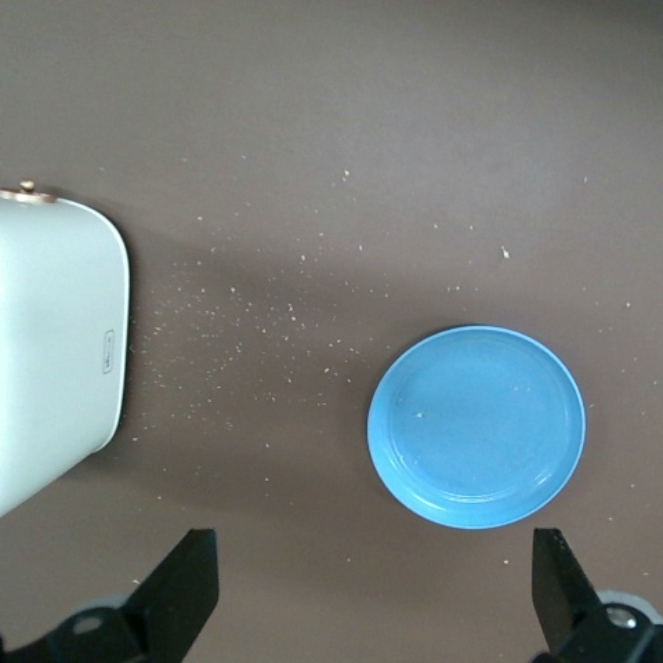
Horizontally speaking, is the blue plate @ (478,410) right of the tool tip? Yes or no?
Yes.
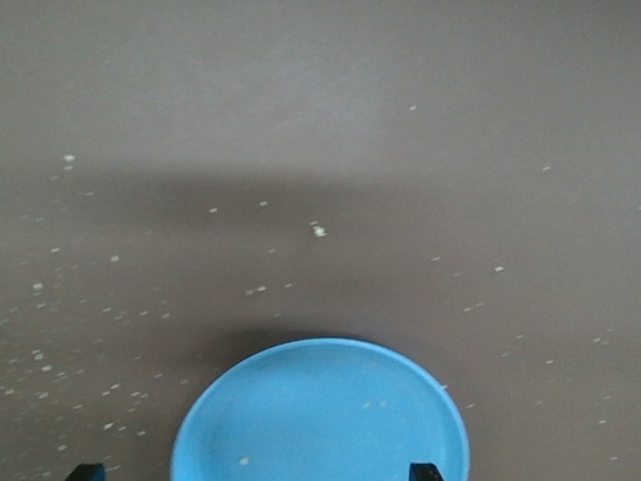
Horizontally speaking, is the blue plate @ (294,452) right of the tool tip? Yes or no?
Yes.
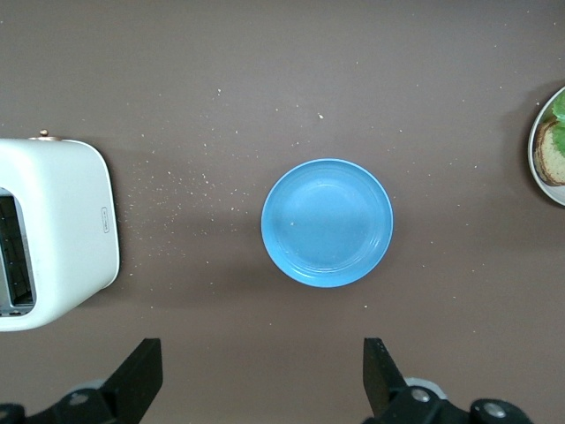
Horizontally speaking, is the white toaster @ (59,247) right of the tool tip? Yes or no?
No.
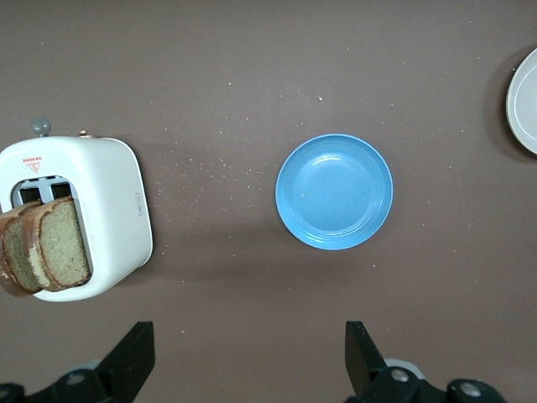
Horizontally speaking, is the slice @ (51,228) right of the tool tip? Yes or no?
No.
